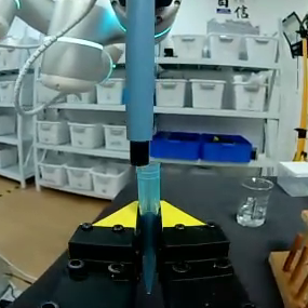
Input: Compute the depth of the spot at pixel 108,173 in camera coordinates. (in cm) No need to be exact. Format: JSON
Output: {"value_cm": 208}
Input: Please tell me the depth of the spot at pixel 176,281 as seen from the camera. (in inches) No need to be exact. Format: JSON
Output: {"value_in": 3}
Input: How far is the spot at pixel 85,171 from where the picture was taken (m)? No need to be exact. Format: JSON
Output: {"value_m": 2.08}
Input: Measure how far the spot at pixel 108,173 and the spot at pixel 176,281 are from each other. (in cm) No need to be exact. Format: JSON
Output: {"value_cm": 206}
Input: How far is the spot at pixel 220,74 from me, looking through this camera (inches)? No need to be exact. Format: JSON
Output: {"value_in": 83}
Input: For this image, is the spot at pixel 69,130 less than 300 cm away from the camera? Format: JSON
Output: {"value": true}
